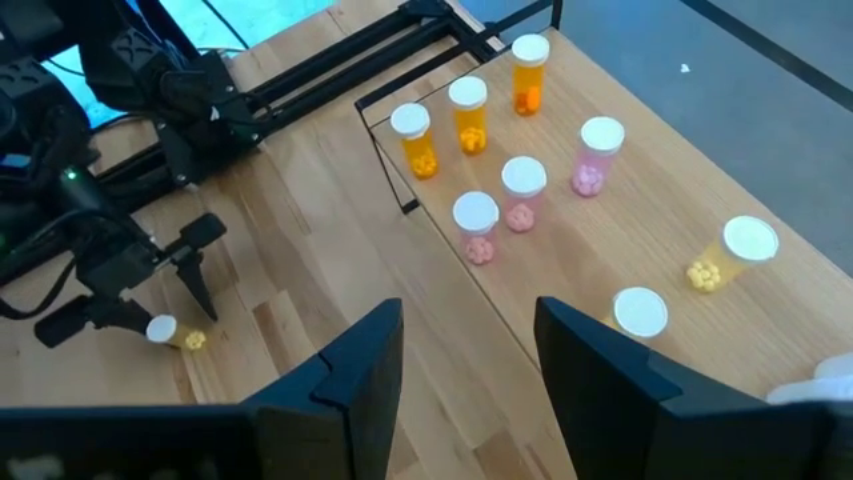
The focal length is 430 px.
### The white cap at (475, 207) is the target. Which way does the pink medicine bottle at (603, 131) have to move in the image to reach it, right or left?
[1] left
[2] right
1

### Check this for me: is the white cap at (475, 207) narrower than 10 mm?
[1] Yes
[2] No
2

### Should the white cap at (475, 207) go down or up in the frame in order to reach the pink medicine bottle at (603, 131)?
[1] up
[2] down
1

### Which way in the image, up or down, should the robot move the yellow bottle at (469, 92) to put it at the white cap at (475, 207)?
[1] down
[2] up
1

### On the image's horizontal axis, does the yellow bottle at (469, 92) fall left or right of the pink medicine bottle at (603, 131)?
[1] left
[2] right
1

